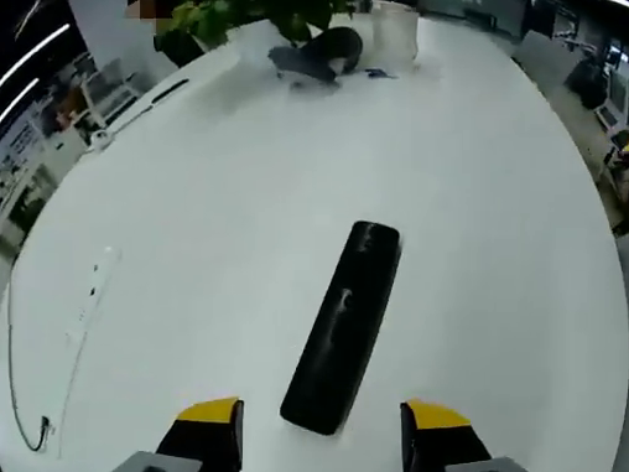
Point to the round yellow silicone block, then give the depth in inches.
I can't answer that: there isn't a round yellow silicone block in the photo.

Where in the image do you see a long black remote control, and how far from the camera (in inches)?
[342, 326], 6.2 inches

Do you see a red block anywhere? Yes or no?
no

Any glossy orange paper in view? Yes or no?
no

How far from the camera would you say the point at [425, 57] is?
17.5 inches

